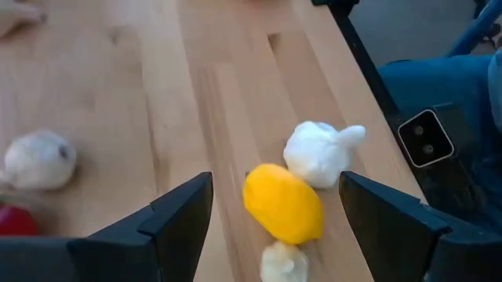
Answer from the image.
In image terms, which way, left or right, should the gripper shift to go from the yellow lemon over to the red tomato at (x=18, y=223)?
left

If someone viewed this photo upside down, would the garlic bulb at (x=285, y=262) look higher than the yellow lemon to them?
yes

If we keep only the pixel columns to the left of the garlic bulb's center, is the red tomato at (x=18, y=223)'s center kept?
yes

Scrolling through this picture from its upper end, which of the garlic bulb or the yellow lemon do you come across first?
the yellow lemon

